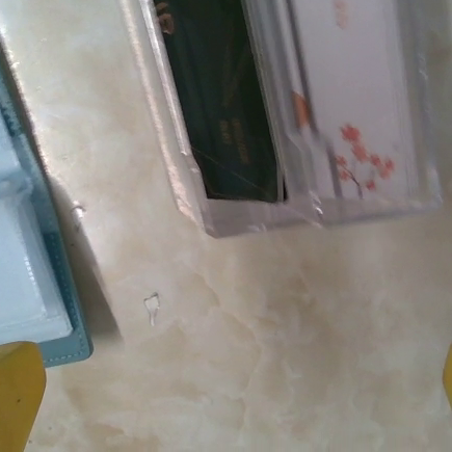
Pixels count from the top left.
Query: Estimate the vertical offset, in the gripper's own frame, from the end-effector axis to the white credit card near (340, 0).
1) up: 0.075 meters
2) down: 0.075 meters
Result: 1
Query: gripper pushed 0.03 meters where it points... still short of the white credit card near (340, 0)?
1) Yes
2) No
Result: 1
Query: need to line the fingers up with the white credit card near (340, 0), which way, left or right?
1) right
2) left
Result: 1
